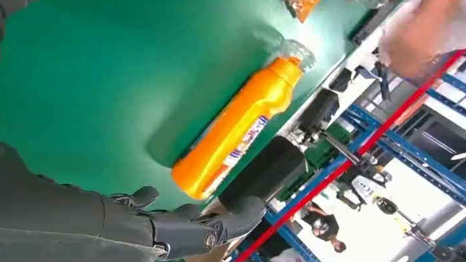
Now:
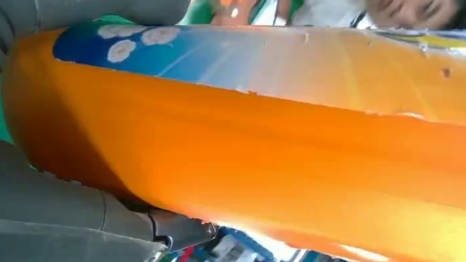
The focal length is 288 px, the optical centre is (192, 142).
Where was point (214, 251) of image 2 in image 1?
[272, 261]
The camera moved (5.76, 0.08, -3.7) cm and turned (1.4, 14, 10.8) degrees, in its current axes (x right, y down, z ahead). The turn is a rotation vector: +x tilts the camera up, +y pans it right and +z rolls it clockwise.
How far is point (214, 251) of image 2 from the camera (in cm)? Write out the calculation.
Match in image 1: (272, 261)
Lens distortion: small
Without the rotation = (272, 261) rotated by (-1.4, -14, -10.8) degrees = (221, 254)
Parallax in x = 221 - 214 = 7 px, too small to triangulate
Depth ~ 230.8 cm
